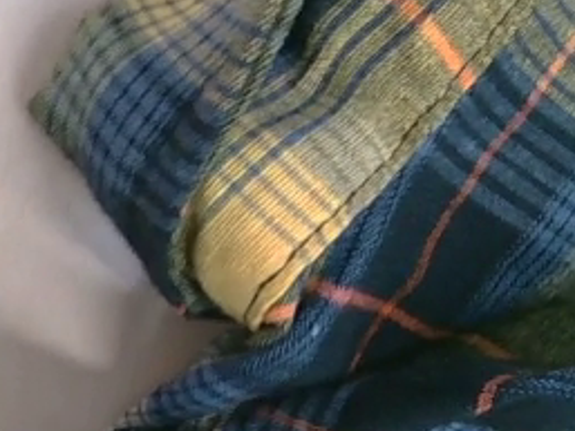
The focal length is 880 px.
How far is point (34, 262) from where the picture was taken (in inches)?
5.07

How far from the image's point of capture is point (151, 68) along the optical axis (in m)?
0.108

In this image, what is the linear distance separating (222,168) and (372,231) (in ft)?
0.087

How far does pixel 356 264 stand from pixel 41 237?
0.046 m

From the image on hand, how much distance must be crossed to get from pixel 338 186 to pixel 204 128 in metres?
0.017

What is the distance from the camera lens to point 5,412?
0.437 feet

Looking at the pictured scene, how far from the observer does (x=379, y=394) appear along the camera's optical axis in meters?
0.136

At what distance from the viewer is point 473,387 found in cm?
13.6

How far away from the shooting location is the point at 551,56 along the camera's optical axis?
127mm

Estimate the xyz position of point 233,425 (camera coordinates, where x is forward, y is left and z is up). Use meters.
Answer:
(0.130, 0.008, -0.032)

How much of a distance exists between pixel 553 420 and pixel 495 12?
64mm

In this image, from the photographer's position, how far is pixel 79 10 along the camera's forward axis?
4.82 inches

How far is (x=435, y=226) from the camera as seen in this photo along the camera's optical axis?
0.129 metres

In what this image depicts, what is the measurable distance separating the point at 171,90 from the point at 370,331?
48mm

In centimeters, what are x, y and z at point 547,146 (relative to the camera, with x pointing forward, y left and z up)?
(13.2, -3.7, 0.9)

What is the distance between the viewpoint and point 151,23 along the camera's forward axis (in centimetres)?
11.3

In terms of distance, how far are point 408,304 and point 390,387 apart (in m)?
0.014

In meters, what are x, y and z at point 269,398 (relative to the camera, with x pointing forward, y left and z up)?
(0.131, 0.003, -0.028)
